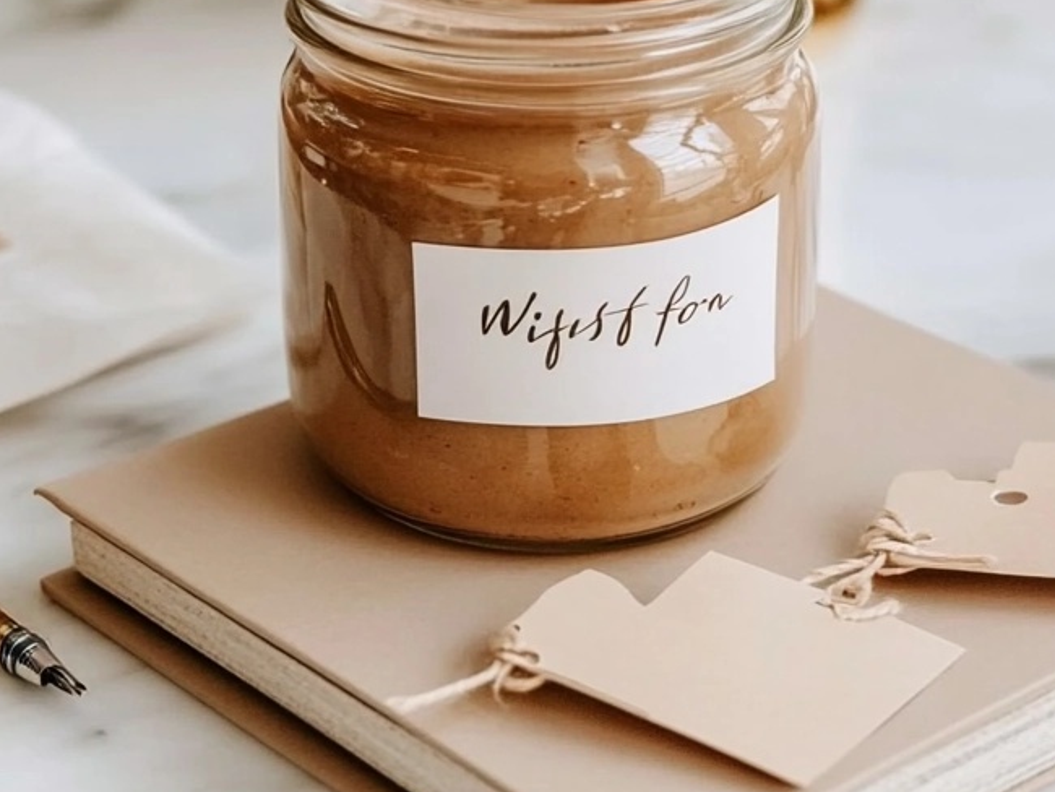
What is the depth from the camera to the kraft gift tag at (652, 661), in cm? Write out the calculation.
Edges: (392, 707), (961, 650)
Actual size across the line of sight ~ 8.5 cm
Size in the image = sqrt((961 - 392)**2 + (707 - 650)**2) = 572 px
Focal length ~ 4670 px
Distance from the camera = focal length * actual size / size in the image = 4670 * 8.5 / 572 = 69.4 cm
